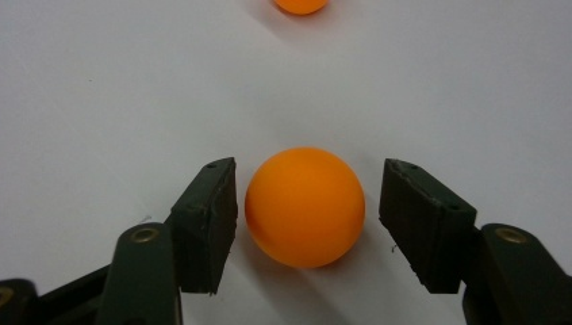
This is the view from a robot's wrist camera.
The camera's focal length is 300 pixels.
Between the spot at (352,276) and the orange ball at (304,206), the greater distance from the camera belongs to the spot at (352,276).
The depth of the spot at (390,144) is 132 mm.
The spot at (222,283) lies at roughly 105 mm from the camera.
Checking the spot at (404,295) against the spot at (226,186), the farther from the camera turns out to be the spot at (404,295).
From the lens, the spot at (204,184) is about 76 mm away.
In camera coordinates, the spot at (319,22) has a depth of 159 mm.
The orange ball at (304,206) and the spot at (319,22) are 116 mm apart.
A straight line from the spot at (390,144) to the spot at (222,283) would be 91 mm long.
